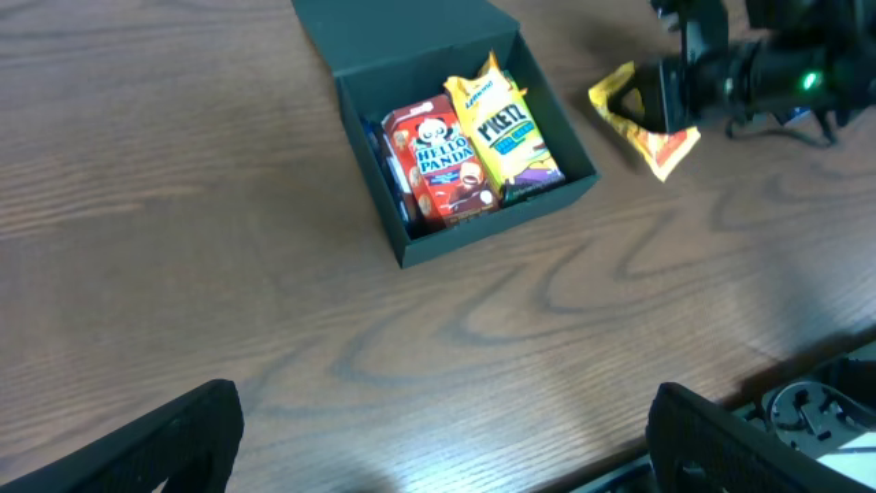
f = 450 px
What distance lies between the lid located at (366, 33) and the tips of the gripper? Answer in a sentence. The distance from the fingertips to the lid is 44.1 centimetres.
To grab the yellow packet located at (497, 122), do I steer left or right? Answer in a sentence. The side of the gripper that the yellow packet located at (497, 122) is on is the right.
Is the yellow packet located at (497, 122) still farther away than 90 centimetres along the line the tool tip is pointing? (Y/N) N.
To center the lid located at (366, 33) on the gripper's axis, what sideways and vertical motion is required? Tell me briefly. Go 7.7 centimetres left and 6.9 centimetres up.
